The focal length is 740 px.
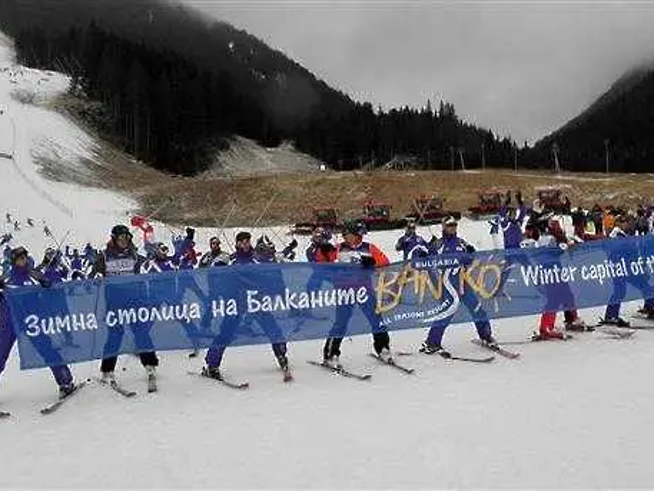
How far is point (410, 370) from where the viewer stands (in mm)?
8998

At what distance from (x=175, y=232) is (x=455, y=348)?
31.1m

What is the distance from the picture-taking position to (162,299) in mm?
9108

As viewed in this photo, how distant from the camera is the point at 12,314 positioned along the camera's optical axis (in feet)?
28.3

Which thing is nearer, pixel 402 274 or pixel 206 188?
pixel 402 274

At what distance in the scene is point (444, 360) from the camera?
9.62 m

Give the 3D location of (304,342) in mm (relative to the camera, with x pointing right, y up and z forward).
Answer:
(-364, -1558, 11824)

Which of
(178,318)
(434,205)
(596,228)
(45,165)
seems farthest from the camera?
(45,165)

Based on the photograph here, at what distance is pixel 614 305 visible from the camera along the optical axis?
36.7 ft

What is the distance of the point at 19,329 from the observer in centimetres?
865

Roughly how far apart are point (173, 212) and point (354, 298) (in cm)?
4098

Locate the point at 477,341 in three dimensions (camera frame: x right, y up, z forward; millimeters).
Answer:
(2185, -1395, 10612)

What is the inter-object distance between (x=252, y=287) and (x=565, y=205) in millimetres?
30293

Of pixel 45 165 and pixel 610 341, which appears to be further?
pixel 45 165

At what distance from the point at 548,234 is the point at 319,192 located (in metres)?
41.5

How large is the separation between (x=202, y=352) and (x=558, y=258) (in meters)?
5.61

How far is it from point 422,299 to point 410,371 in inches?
51.5

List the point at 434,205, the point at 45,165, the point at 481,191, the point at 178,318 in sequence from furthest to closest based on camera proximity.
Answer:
1. the point at 45,165
2. the point at 481,191
3. the point at 434,205
4. the point at 178,318

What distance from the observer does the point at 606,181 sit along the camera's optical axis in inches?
1929

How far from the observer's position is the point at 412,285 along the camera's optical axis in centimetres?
994

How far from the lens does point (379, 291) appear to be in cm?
979

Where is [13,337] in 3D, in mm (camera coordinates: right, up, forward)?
(-3589, -1051, 8642)

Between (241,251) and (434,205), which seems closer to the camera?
(241,251)
